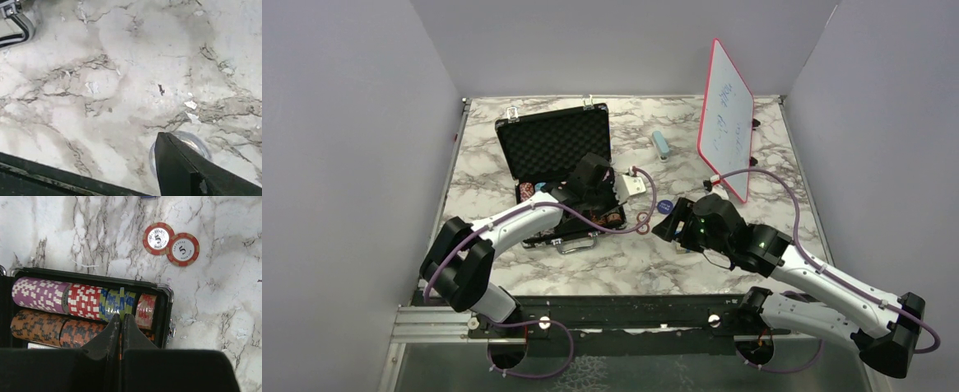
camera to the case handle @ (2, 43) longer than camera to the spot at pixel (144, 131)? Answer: Yes
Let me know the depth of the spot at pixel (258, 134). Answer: About 27.1 cm
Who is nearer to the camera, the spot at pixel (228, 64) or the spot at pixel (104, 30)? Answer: The spot at pixel (228, 64)
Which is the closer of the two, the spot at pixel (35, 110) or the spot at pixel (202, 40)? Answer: The spot at pixel (202, 40)
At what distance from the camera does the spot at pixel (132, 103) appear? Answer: About 31.8 cm
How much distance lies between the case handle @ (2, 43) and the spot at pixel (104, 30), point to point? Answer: About 12.2 cm
